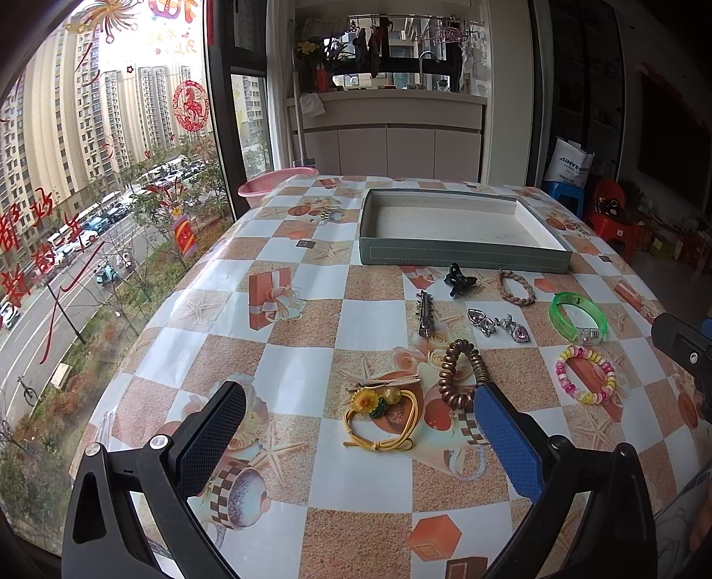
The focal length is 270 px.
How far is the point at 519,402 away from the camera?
179mm

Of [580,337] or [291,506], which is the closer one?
[291,506]

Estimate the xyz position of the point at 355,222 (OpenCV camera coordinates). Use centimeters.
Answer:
(-0.5, -13.4, 43.6)

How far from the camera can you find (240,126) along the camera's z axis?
3.666 feet

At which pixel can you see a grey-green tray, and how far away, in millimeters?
(463, 258), 313 millimeters

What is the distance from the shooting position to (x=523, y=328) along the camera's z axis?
0.744 ft

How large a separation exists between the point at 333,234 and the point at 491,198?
30.8cm

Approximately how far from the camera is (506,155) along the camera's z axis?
1.251 m

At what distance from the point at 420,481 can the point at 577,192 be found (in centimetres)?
200.1

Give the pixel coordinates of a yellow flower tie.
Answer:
[382, 417]

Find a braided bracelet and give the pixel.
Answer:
(516,287)

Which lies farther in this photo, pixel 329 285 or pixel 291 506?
pixel 329 285

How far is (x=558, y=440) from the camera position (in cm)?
6.0

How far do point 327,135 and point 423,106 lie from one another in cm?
59.8

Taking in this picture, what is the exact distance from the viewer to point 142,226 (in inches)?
27.58

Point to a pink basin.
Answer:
(275,182)

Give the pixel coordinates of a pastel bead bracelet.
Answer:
[583, 375]

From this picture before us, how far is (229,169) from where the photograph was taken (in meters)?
1.129

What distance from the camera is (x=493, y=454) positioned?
15.0cm

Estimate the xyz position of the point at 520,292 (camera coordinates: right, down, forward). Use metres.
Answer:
(0.188, -0.014, 0.280)

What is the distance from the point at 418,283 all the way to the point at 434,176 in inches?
59.49

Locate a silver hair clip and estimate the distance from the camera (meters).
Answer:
[425, 314], 0.249 meters

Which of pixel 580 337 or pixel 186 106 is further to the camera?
pixel 186 106
